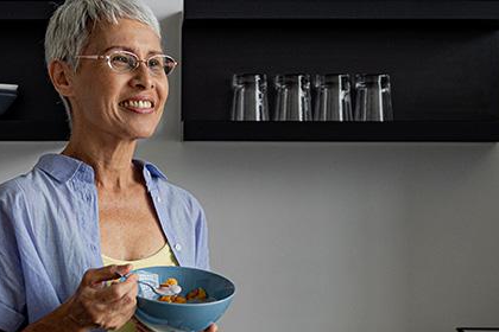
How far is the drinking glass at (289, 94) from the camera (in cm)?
215.4
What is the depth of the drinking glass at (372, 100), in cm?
214.8
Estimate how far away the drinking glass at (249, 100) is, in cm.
216.6
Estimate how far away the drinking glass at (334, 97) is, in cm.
215.0
